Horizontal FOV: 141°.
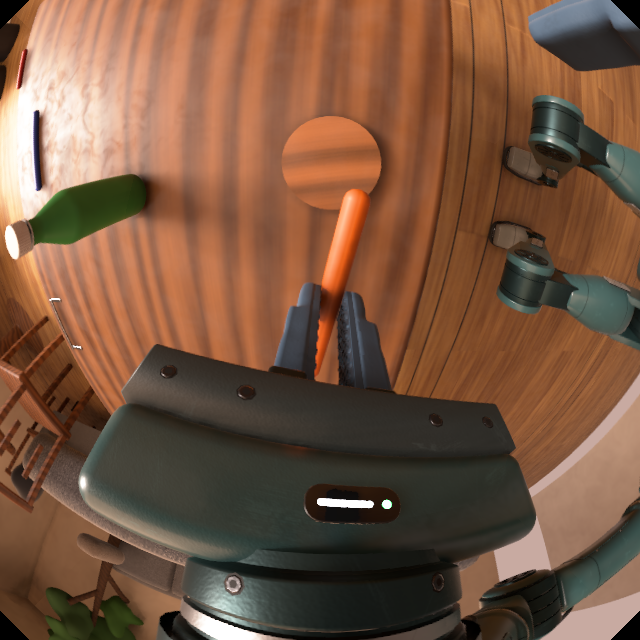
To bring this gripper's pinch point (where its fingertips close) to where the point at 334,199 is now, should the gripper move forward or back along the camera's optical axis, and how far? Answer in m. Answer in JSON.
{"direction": "forward", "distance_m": 0.095}

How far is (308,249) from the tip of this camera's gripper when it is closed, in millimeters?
152

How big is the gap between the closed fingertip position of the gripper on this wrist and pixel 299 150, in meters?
0.173

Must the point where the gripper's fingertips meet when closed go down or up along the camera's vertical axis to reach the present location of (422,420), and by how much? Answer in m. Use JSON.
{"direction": "down", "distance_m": 0.037}

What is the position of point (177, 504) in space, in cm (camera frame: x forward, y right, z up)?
(3.2, -2.4, -3.2)

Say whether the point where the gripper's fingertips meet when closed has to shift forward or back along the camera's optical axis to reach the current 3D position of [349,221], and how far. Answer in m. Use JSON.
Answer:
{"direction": "back", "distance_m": 0.030}

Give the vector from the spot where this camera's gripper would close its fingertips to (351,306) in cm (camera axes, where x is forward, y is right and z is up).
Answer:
(-1.9, 1.1, -0.3)

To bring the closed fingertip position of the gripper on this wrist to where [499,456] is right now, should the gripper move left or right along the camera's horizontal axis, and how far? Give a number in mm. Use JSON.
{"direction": "right", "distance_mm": 45}

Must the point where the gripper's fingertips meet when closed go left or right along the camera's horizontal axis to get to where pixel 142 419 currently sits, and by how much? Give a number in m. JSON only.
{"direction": "left", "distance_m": 0.043}

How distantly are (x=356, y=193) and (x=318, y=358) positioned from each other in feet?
0.343

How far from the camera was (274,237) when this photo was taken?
0.917ft

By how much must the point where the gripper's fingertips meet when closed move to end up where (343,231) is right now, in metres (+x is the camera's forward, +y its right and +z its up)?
(-0.027, 0.006, 0.034)

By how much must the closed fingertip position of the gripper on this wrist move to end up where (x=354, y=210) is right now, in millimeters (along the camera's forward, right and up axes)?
(-34, 11, 43)

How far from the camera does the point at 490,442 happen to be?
0.191 ft

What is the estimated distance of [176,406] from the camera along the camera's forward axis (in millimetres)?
49

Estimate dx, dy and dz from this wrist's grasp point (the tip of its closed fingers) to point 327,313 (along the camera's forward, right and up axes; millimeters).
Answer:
(-1, -1, -7)

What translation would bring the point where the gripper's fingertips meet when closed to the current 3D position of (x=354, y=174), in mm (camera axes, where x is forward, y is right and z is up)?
(80, 29, 135)

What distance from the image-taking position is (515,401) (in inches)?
46.48
